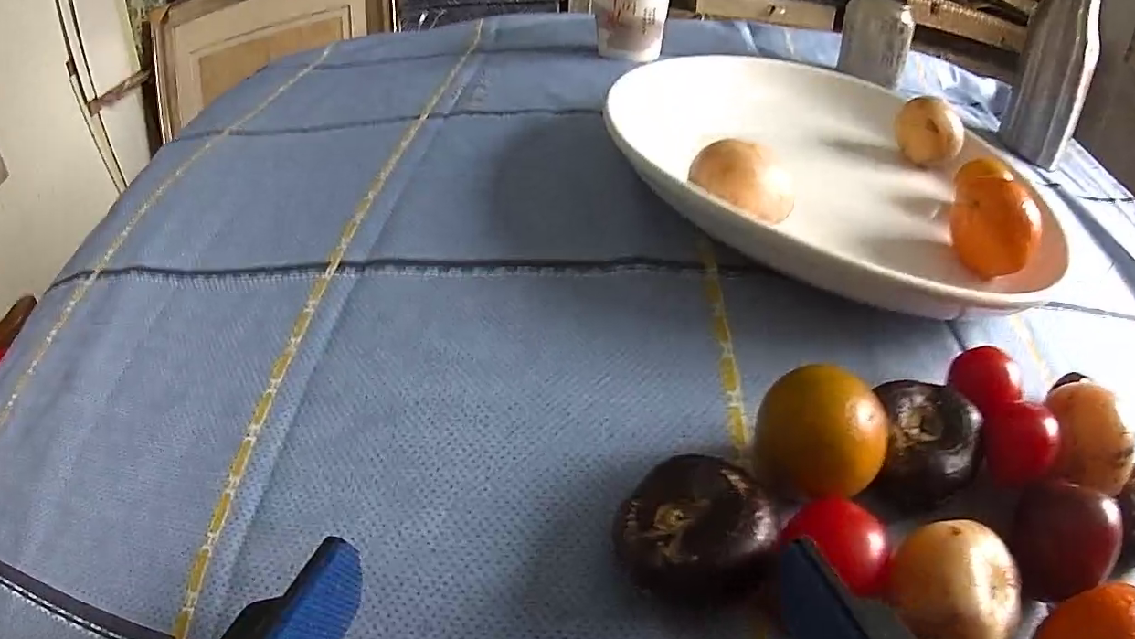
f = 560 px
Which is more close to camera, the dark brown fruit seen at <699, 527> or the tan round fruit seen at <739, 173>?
the dark brown fruit

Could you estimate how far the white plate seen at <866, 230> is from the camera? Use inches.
9.0 inches

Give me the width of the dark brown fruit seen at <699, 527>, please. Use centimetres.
3.9 centimetres

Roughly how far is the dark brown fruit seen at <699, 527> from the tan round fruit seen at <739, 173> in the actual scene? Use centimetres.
14.5 centimetres

